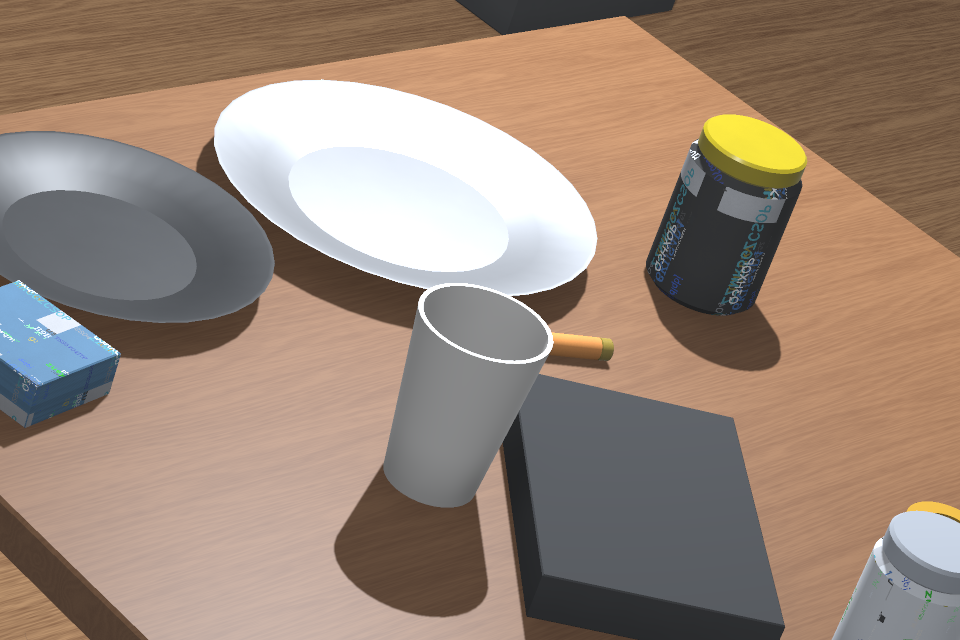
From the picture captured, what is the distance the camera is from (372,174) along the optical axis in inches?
85.41

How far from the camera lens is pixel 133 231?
2.009 metres

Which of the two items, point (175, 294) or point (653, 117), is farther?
point (653, 117)

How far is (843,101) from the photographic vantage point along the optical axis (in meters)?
4.636

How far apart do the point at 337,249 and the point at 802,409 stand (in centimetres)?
32.0

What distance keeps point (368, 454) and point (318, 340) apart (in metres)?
0.118

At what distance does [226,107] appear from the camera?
214.5cm

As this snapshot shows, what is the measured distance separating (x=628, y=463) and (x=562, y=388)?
0.251 feet

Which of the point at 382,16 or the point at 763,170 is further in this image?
the point at 382,16

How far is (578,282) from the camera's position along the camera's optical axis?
7.017ft

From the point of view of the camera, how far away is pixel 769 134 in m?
2.143

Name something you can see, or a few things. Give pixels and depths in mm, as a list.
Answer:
- box (47, 358): 1809 mm
- cup (461, 390): 1807 mm

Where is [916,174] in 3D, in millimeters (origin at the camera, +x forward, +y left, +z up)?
(4501, -613, 204)

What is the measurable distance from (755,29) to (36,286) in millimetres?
2969

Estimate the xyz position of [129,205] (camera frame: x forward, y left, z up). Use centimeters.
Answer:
(203.4, 22.2, 7.3)

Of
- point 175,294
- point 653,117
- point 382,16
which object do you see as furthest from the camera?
point 382,16

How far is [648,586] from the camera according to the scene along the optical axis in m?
1.799

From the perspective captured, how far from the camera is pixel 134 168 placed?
2.056m
